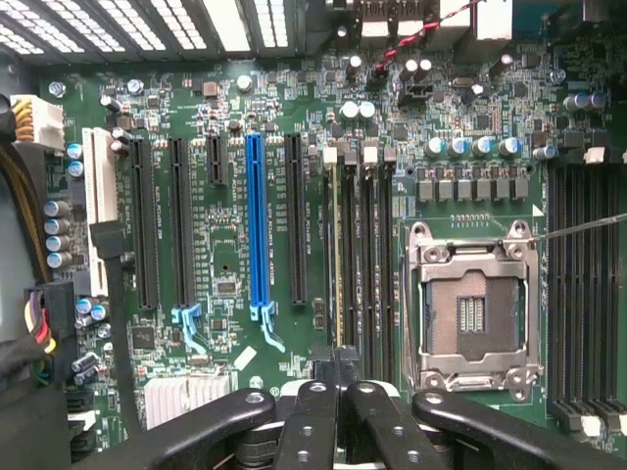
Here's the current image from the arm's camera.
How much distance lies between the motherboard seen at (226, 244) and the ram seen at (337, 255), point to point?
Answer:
6.1 centimetres.
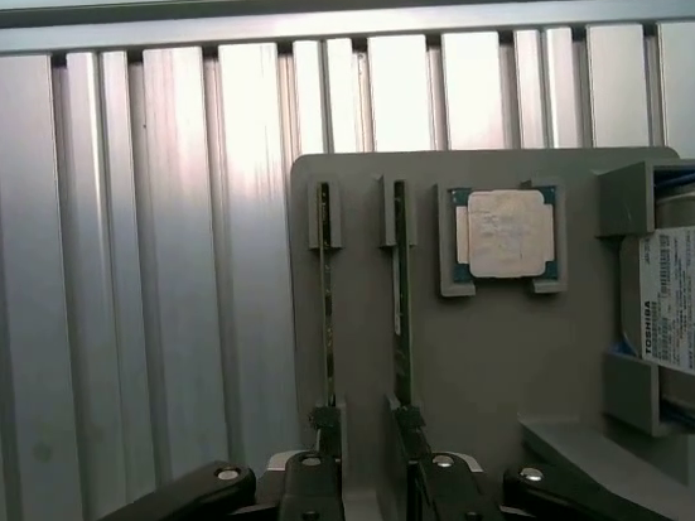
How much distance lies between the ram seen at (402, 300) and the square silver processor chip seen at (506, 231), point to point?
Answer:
6.2 centimetres.
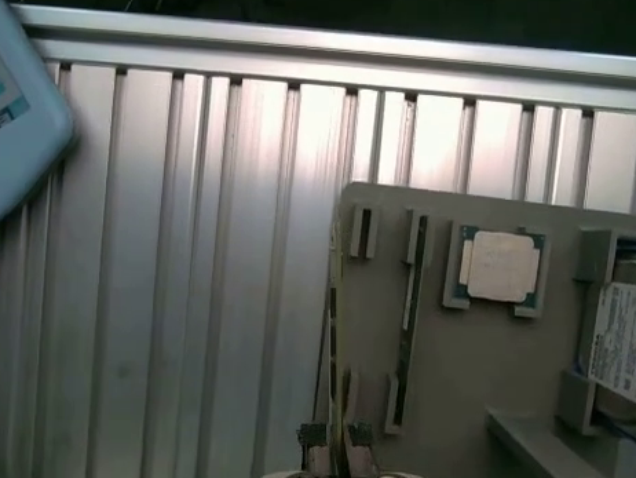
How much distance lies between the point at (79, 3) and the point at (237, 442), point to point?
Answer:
117.1 centimetres.
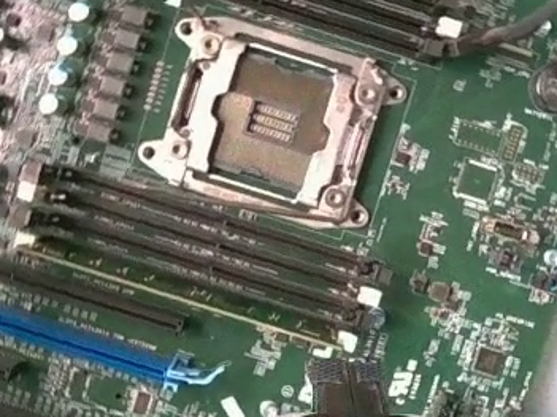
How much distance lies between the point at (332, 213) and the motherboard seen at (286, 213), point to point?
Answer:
2.0 centimetres.
